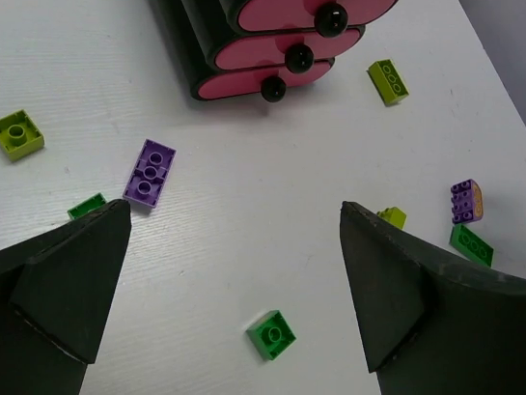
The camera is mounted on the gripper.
Q: Which way does the purple lego at (148, 180) slide in the picture if it's pulled toward the green studded brick at (383, 73), right or left?
A: right
Q: Dragging the purple lego at (148, 180) to the right in the image: toward the centre or away from the centre?
A: toward the centre
Q: A robot ignoring depth compares the image sizes of the green lego at (271, 336) and the green studded brick at (383, 73). Would it overestimate or underestimate the true size of the green studded brick at (383, 73) relative to the green lego at (271, 336)?
A: underestimate
Q: Which of the purple lego at (148, 180) or the green studded brick at (383, 73) could the wrist camera touch with a longer straight move?
A: the green studded brick
Q: Assuming grippers parked at each side edge of the image and the closer one picks things up, will the left gripper pick up the green studded brick at (383, 73)?
A: no
